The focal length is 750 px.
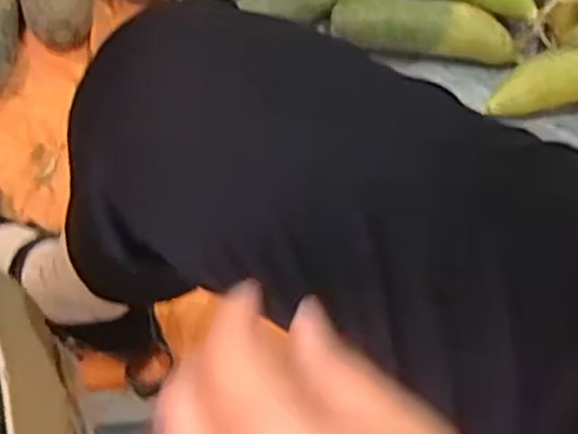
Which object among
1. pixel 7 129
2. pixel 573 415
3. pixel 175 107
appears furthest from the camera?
pixel 7 129

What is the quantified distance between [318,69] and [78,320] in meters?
0.351

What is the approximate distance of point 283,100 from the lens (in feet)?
1.242

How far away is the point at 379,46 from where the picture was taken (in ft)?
2.645

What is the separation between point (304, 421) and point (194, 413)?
3.4cm

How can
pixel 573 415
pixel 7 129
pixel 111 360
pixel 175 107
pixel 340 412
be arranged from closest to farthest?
pixel 340 412 → pixel 573 415 → pixel 175 107 → pixel 111 360 → pixel 7 129

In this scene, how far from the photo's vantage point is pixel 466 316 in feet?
1.220

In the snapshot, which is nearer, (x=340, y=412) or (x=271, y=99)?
(x=340, y=412)

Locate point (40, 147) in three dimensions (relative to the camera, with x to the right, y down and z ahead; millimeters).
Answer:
(-258, -72, 759)

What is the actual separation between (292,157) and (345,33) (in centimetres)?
45.1

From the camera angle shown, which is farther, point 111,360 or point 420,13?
point 420,13

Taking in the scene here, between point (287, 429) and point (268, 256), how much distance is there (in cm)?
19.1

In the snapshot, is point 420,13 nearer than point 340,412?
No

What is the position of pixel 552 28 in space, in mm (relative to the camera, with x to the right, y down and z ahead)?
(270, -194, 788)

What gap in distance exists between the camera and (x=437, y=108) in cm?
37.3

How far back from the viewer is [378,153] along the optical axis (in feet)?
1.244

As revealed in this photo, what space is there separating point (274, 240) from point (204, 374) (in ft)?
0.566

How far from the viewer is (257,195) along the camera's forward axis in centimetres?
39.5

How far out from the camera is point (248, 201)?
39.7cm

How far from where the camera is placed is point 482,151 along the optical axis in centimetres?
37.7

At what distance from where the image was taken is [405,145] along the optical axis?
0.377 metres

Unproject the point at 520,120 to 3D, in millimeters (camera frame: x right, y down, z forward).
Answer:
(242, -102, 806)

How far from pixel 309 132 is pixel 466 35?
0.469 m
